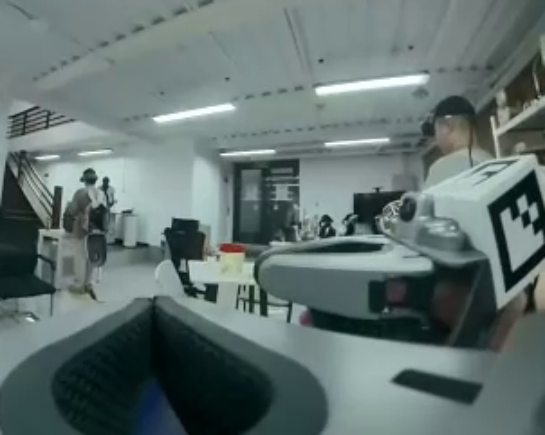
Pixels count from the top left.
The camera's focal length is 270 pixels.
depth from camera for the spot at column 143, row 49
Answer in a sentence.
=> The depth of the spot at column 143, row 49 is 204.5 centimetres.
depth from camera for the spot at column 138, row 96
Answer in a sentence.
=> The depth of the spot at column 138, row 96 is 328.3 centimetres.
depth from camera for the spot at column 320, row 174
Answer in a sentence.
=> The depth of the spot at column 320, row 174 is 608.5 centimetres.
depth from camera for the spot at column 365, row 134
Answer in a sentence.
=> The depth of the spot at column 365, row 134 is 539.5 centimetres.
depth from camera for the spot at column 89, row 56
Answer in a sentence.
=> The depth of the spot at column 89, row 56 is 209.5 centimetres.
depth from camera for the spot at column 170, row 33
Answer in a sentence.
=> The depth of the spot at column 170, row 33 is 192.1 centimetres.
